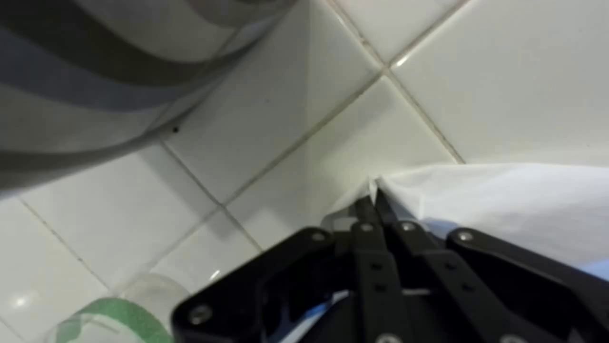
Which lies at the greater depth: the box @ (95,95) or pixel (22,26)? The box @ (95,95) is the more distant one.
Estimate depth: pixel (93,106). Maybe 0.098 m.
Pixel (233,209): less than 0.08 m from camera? no
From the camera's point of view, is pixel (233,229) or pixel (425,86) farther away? pixel (233,229)
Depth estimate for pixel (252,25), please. I'd estimate 0.136 m.
